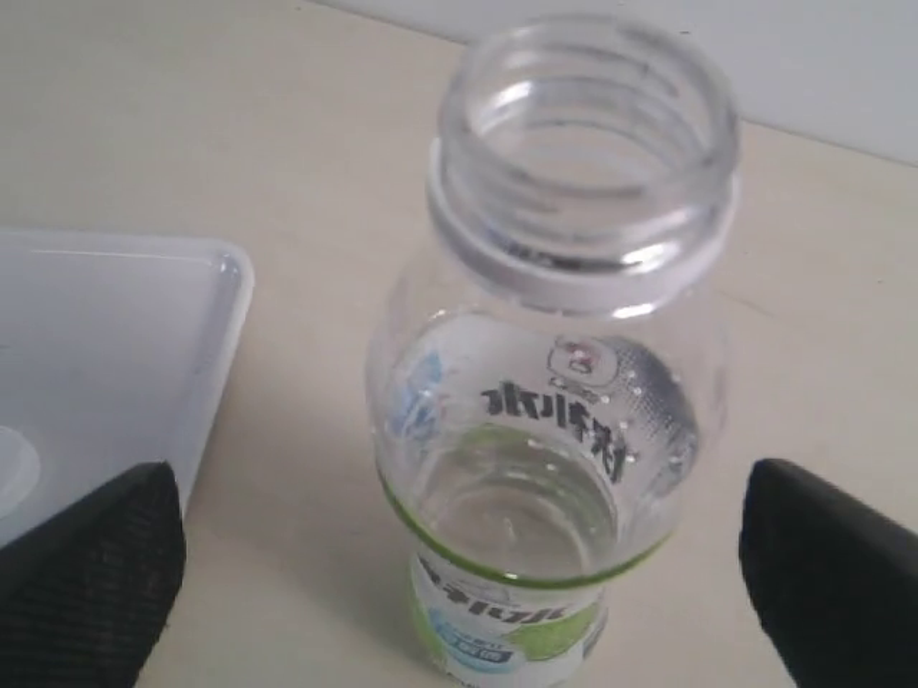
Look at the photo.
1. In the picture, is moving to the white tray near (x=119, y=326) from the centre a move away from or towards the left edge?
Towards
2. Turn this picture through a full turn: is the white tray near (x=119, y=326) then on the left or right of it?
Left
